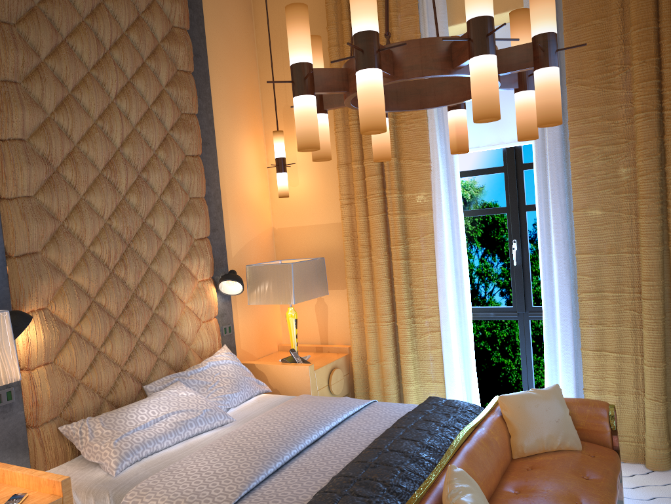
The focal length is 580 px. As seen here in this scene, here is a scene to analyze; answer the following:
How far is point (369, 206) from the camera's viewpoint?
432 centimetres

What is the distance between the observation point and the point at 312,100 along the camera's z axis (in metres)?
2.16

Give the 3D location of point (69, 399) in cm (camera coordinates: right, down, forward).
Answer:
(-146, 74, 318)

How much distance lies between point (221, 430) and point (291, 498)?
3.56ft

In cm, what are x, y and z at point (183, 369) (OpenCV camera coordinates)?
(-102, 71, 391)

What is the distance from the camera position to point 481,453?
269 centimetres

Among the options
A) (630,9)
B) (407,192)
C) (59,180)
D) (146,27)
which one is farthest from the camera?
(407,192)

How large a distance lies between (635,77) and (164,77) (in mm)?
2944

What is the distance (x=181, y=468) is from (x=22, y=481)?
0.68 metres

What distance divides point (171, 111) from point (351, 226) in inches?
60.5

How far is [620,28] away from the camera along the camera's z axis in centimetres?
348

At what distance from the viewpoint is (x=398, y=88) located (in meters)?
2.59

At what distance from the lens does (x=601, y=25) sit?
11.6 feet

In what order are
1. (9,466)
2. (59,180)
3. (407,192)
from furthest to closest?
(407,192), (59,180), (9,466)

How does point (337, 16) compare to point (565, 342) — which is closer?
point (565, 342)

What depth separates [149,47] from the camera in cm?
376

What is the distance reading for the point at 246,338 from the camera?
15.2ft

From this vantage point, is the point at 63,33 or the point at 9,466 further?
the point at 63,33

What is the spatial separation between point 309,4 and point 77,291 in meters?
2.91

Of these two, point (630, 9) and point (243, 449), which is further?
point (630, 9)

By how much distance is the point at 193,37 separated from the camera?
4.18 metres

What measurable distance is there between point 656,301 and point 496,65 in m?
2.31

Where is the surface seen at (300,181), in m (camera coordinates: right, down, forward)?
(-0.29, -0.69, 4.85)
